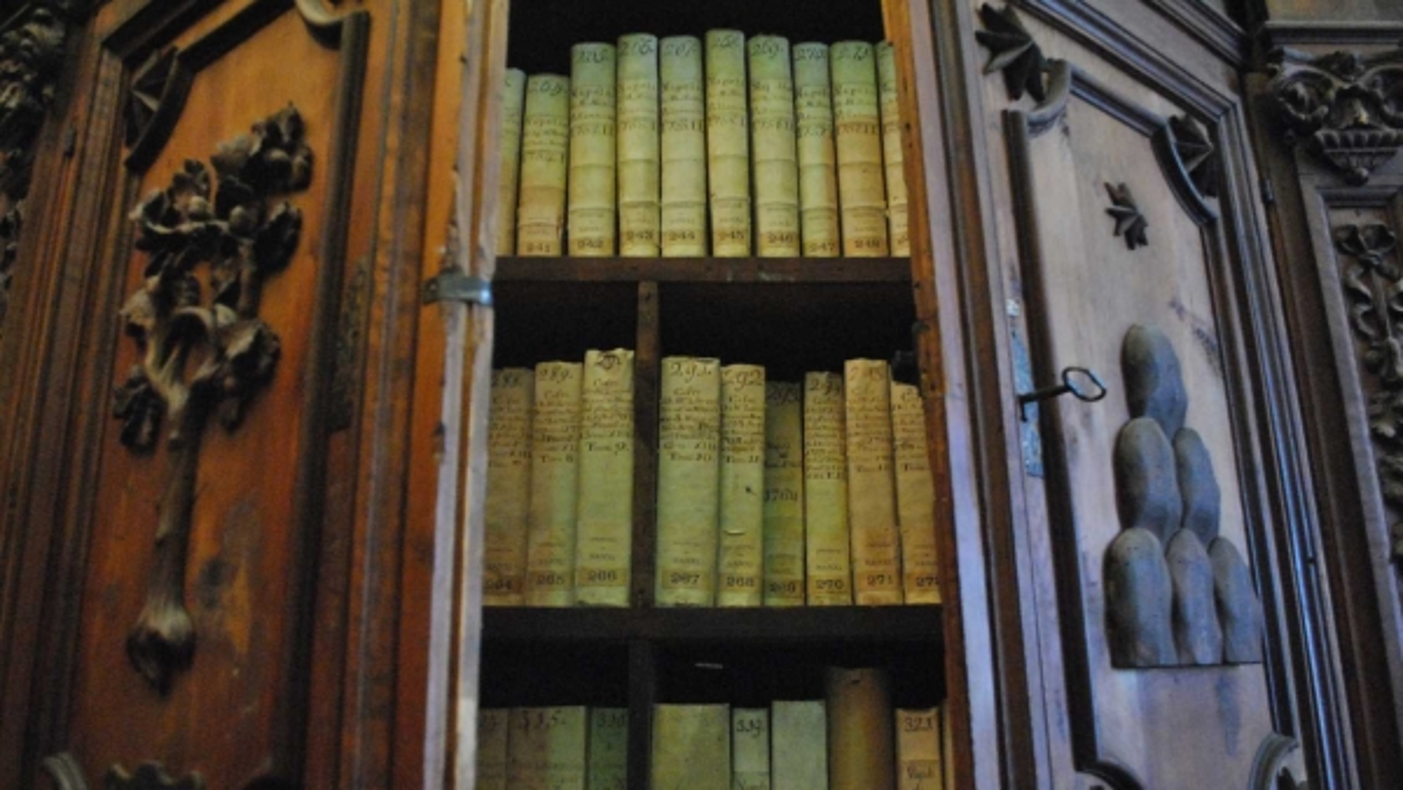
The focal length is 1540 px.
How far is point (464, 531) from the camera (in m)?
1.481
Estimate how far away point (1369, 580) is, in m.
2.027
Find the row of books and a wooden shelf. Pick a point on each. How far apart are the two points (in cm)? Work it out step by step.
Row of books: at (714, 484), depth ≈ 192.3 cm
Wooden shelf: at (716, 625), depth ≈ 181.6 cm
Difference in the image plane ≈ 15.9 cm
Depth difference = 192.3 - 181.6 = 10.7 cm
Total distance = sqrt(difference in the image plane^2 + depth difference^2) = sqrt(15.9^2 + 10.7^2) = 19.2 cm
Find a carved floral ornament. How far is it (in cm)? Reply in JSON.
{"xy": [202, 342], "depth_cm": 171.6}
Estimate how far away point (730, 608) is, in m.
1.828
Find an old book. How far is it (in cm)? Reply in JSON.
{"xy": [606, 480], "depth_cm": 190.7}
